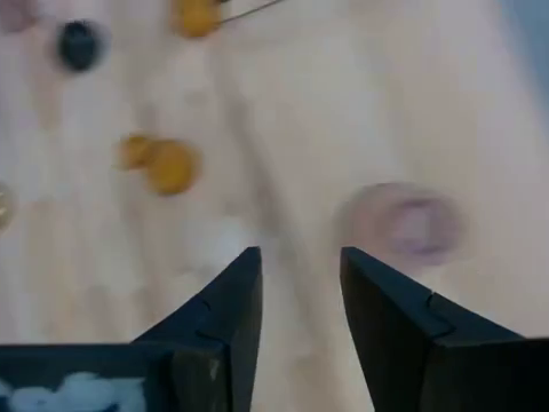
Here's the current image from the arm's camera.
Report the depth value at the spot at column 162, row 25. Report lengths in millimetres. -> 470 millimetres
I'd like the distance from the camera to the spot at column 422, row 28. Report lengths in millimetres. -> 426 millimetres
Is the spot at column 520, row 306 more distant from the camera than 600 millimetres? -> No
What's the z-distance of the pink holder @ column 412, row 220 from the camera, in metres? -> 0.407 metres
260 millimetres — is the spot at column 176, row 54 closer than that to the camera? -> No
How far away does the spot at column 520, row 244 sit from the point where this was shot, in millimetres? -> 388 millimetres
